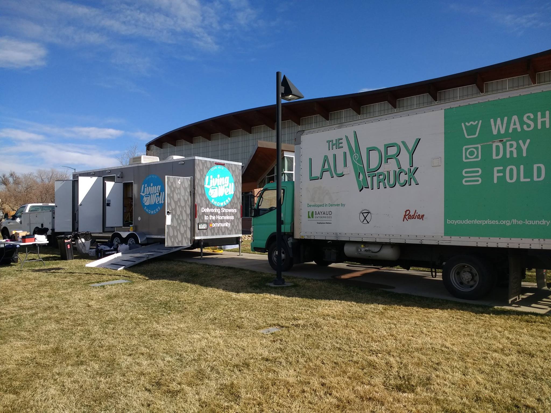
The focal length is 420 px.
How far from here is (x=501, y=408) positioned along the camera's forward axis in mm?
3438

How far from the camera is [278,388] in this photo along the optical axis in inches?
151

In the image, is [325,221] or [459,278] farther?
[325,221]

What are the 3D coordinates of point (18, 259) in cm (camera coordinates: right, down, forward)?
(-857, 178, 1399)

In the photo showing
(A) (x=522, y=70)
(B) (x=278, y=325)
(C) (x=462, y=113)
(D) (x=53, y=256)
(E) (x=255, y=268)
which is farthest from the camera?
(A) (x=522, y=70)

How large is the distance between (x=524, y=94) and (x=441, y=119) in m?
1.39

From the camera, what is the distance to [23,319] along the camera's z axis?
6.39 meters

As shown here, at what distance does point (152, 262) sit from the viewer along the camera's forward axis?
13078mm

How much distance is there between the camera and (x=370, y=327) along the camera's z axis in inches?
229

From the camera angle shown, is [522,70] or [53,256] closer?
[53,256]

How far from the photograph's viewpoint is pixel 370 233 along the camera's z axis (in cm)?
899

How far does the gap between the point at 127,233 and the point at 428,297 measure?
10.6m

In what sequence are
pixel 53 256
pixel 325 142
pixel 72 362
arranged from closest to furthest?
pixel 72 362 < pixel 325 142 < pixel 53 256

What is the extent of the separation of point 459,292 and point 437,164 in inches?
95.2

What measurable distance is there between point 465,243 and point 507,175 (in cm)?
136

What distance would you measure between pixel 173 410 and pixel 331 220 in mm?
6823

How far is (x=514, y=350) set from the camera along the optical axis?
4887 millimetres

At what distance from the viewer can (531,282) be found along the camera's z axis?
963 cm

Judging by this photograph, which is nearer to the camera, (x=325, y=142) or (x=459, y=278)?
(x=459, y=278)

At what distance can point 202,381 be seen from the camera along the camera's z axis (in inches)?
158

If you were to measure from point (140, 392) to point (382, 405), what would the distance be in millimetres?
2127

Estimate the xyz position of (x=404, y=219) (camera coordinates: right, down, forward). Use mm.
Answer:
(2595, 268, 8422)

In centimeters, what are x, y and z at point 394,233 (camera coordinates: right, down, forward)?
(244, 55, 858)
